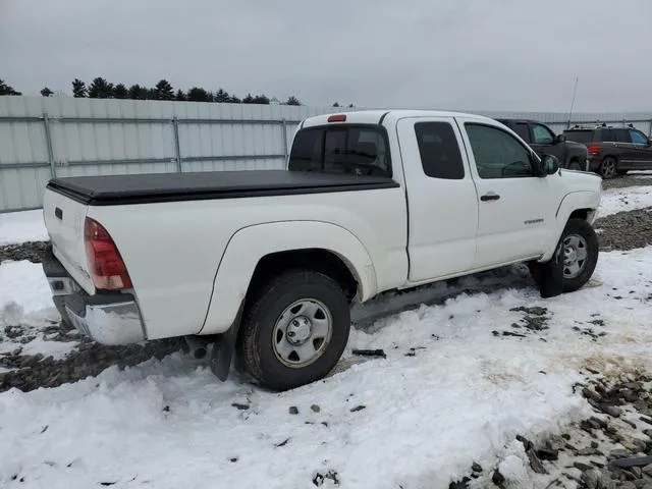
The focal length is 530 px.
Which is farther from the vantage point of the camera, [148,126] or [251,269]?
[148,126]

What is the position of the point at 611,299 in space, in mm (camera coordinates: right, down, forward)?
(2994, 571, 5523)

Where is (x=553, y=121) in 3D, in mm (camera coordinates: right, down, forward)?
(10803, -5824, 25016)

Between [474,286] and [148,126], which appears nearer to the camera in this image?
[474,286]

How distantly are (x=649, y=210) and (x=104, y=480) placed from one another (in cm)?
1250

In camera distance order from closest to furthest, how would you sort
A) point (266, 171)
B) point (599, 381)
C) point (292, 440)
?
point (292, 440) < point (599, 381) < point (266, 171)

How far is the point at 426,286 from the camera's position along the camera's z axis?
5.69m

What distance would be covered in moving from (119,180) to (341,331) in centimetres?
191

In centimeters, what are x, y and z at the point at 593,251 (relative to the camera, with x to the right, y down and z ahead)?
(297, 7, 586)

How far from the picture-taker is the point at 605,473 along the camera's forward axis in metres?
2.84

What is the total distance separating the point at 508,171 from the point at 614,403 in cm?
235

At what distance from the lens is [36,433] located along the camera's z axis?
2.96 metres

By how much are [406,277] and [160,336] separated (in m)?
1.99

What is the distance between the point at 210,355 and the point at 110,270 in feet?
3.45

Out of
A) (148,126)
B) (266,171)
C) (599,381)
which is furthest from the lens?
(148,126)

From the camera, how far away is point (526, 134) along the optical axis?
48.4 ft

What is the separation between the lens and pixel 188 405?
345cm

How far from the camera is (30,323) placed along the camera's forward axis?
5094 mm

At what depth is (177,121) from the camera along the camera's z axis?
13516mm

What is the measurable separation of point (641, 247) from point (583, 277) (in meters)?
2.89

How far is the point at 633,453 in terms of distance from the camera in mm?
3010

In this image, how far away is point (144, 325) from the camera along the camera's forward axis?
9.96 feet

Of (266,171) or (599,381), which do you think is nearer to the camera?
(599,381)
